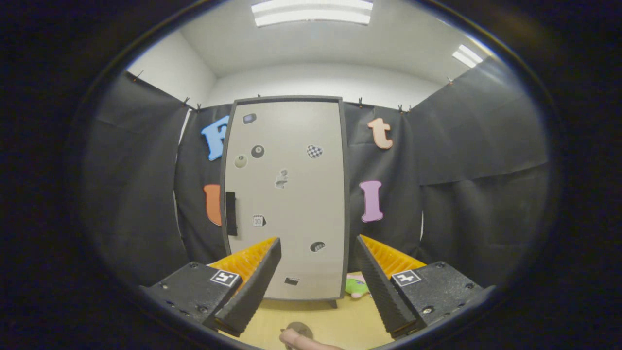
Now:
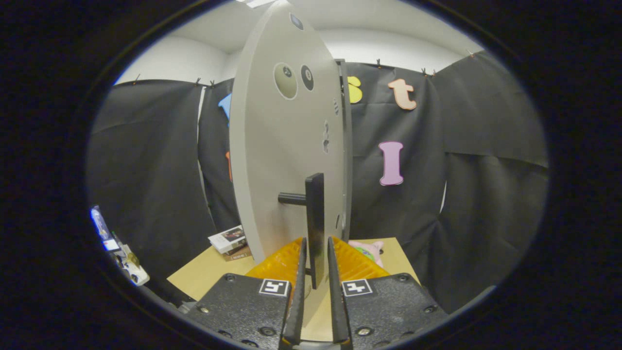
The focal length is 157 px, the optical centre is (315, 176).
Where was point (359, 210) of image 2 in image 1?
hidden
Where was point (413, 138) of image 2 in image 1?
[390, 176]
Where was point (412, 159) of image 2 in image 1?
[390, 196]
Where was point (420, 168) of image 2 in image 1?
[396, 203]
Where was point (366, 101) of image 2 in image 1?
[348, 141]
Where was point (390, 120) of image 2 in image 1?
[369, 160]
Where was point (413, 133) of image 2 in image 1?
[390, 171]
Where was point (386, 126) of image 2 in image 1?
[366, 166]
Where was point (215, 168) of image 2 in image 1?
[195, 199]
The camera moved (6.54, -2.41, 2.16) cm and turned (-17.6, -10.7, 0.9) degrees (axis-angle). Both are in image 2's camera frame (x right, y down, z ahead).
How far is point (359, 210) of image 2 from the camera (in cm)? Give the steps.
Same point in image 1: hidden, so can't triangulate
Estimated depth ≈ 94.6 cm
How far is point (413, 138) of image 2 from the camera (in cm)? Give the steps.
Same point in image 1: (390, 176)
Lens distortion: too large to triangulate
Estimated depth ≈ 79.9 cm
